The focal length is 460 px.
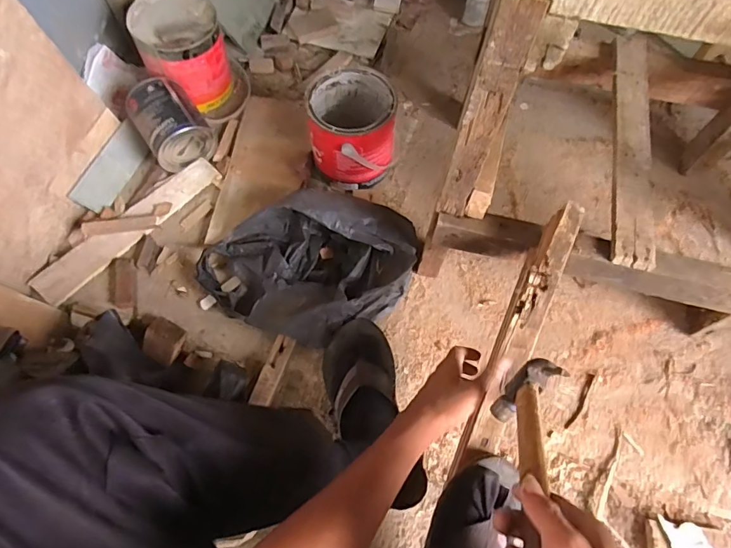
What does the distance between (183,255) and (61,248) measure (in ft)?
0.692

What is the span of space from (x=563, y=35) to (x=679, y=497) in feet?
2.223

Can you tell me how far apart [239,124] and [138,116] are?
17.8 centimetres

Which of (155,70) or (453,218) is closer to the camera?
(453,218)

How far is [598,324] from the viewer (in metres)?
0.758

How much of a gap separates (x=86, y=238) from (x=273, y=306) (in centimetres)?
35.4

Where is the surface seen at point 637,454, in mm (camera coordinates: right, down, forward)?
(406, 268, 679)

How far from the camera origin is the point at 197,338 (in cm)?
75.6

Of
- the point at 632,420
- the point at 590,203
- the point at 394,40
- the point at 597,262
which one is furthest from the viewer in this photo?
the point at 394,40

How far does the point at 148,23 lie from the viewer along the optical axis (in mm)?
815

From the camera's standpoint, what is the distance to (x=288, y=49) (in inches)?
39.48

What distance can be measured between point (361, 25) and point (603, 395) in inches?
35.72

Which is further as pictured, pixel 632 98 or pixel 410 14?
pixel 410 14

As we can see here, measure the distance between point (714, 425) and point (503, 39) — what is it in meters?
0.675

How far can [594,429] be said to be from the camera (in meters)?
0.696

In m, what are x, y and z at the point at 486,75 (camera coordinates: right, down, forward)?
(0.113, -0.184, 0.422)

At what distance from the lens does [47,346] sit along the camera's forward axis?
743 millimetres

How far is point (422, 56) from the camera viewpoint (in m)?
1.032

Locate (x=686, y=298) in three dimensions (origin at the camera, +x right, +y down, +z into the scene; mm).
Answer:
(434, 33, 611)

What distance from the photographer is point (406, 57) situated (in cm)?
101.4

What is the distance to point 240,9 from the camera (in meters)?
0.966

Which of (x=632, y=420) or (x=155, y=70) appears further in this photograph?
(x=155, y=70)

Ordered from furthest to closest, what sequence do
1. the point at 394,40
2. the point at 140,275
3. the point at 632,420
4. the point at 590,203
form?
the point at 394,40, the point at 590,203, the point at 140,275, the point at 632,420
